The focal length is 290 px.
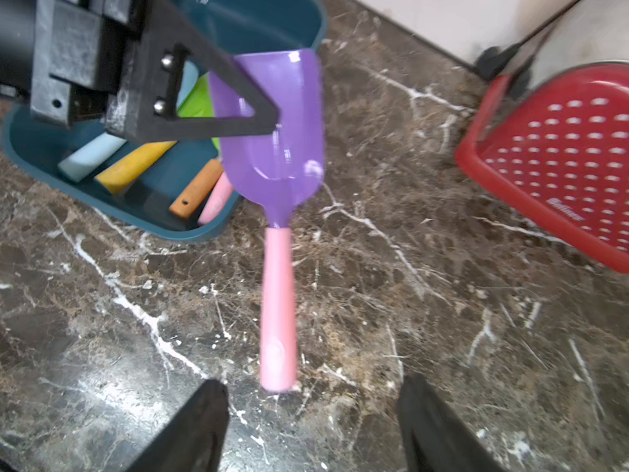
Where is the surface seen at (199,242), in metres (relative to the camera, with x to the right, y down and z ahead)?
(-0.141, 0.007, 0.353)

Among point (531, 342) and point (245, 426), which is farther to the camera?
point (531, 342)

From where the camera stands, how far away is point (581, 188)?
0.33 meters

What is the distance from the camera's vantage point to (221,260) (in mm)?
350

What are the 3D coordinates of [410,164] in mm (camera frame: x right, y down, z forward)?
(138, -97, 414)

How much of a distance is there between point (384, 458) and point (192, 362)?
23.1 centimetres

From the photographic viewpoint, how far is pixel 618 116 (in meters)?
0.26

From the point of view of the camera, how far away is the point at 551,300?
1.262 ft

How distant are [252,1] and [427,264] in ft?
1.46

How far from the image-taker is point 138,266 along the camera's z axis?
0.34 meters

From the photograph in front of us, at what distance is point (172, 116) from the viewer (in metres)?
0.16

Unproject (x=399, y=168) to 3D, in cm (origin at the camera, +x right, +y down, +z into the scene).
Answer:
(12.2, -9.1, 41.0)

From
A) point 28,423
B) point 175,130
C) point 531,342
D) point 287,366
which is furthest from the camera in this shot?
point 531,342

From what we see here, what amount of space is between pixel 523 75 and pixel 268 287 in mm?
469

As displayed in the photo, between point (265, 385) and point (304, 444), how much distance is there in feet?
0.57

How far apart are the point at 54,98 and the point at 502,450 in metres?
0.48

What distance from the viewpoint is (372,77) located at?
1.461 ft

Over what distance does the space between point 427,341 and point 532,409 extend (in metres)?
0.14

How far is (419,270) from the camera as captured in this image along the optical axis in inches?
14.77

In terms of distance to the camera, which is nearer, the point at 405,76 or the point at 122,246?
the point at 122,246

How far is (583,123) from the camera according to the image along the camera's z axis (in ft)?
0.92

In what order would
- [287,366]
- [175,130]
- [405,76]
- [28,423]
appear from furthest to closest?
1. [405,76]
2. [28,423]
3. [287,366]
4. [175,130]
